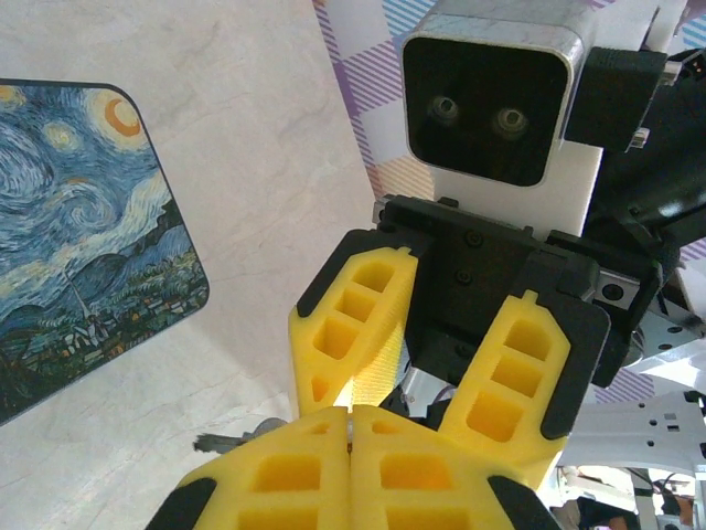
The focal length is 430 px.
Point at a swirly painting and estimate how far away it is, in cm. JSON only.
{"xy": [102, 271], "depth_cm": 20.1}
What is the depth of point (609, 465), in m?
0.398
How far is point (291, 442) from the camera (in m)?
0.074
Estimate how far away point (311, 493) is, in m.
0.060
